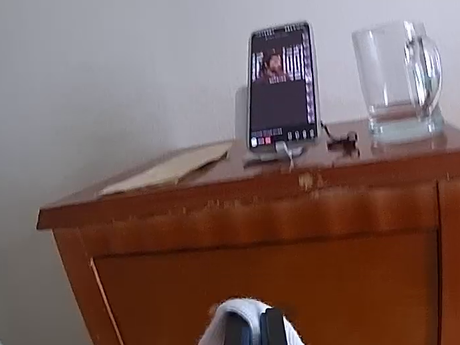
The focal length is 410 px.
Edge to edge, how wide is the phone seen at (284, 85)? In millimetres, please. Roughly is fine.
75 millimetres

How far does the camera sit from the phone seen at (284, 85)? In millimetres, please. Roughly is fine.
422 millimetres

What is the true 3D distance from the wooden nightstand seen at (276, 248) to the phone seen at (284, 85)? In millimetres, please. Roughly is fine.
173 millimetres

